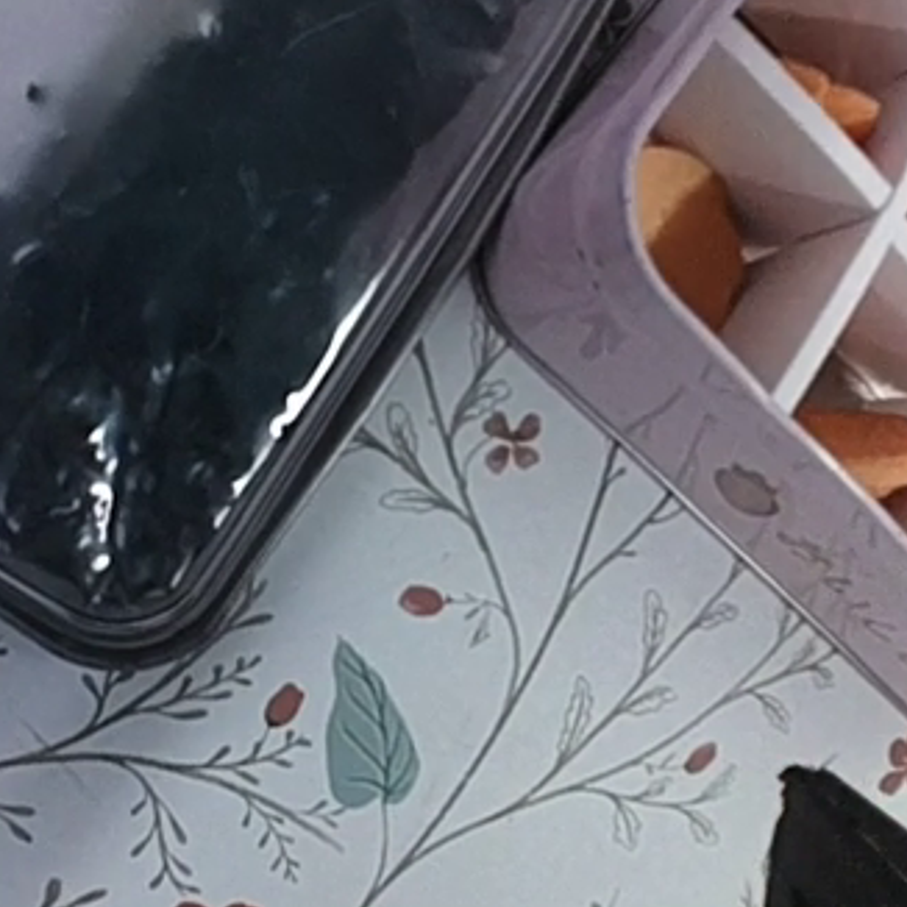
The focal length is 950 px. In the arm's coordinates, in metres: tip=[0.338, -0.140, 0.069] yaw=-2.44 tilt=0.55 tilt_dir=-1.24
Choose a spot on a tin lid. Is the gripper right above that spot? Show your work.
Tin lid: pixel (26, 90)
Going straight down, the gripper lands at: (287, 676)
Offset right in the picture ≈ -0.047 m
Offset up in the picture ≈ 0.101 m
Picture right, in the arm's axes = (cos(yaw), sin(yaw)) = (cos(-2.44), sin(-2.44)) = (-0.764, -0.645)
Picture up, in the arm's axes = (-sin(yaw), cos(yaw)) = (0.645, -0.764)
Move = offset right · picture right + offset up · picture up = -0.047 · (-0.764, -0.645) + 0.101 · (0.645, -0.764) = (0.101, -0.047) m
New position = tip + move = (0.338, -0.140) + (0.101, -0.047) = (0.439, -0.187) m
Distance to move = √(0.101² + (-0.047)²) = 0.111 m
Lined up (within 0.02 m)? 0.111 ≥ 0.02, so no
